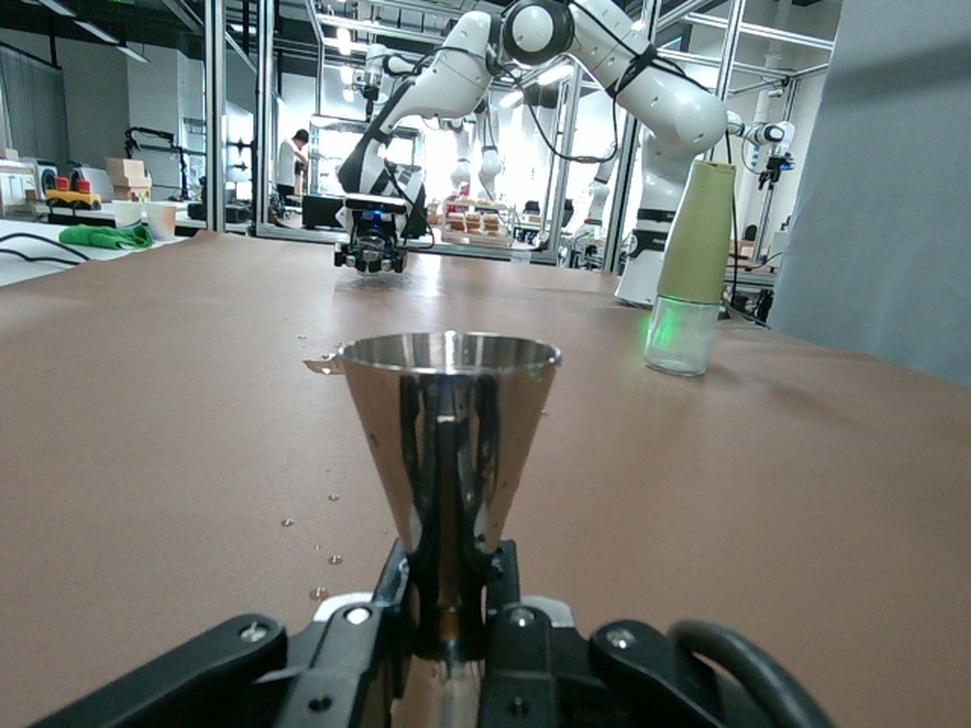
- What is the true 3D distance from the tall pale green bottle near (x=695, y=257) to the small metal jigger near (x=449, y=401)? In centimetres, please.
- 59.5 centimetres
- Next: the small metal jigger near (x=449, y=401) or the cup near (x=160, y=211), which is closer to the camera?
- the small metal jigger
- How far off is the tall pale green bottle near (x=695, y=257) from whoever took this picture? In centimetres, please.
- 63.4 centimetres
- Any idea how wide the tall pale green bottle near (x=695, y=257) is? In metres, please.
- 0.065 metres
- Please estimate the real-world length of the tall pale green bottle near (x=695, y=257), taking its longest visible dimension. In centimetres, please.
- 22.9 centimetres
